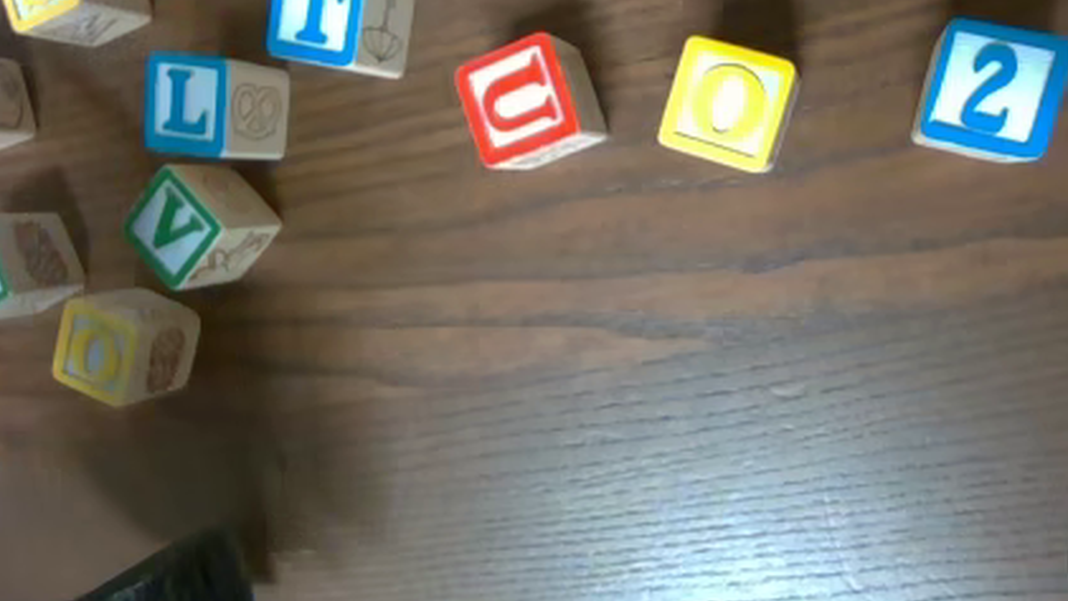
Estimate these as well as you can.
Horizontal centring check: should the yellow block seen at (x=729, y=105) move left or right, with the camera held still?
Left
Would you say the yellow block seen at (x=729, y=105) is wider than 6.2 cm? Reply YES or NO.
NO
